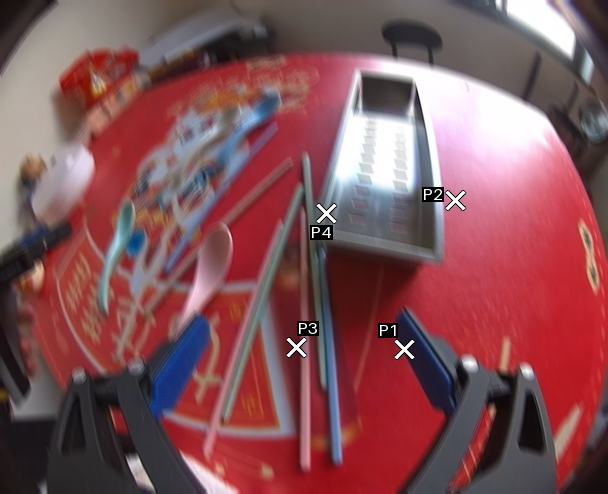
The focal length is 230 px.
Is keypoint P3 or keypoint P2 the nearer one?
keypoint P3
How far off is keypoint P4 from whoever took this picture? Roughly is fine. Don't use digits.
seventeen centimetres
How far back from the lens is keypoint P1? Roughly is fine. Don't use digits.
ten centimetres
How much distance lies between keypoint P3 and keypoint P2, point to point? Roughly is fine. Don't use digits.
twenty-one centimetres
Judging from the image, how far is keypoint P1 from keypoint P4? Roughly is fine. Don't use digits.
eleven centimetres
